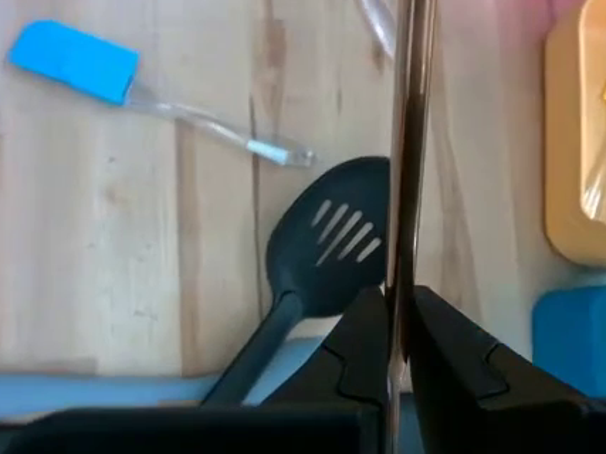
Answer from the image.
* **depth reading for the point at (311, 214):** 27.3 cm.
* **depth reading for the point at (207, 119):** 28.3 cm.
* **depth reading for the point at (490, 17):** 31.8 cm.
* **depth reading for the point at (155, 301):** 26.9 cm.
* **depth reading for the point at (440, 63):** 30.9 cm.
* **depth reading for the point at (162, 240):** 27.3 cm.
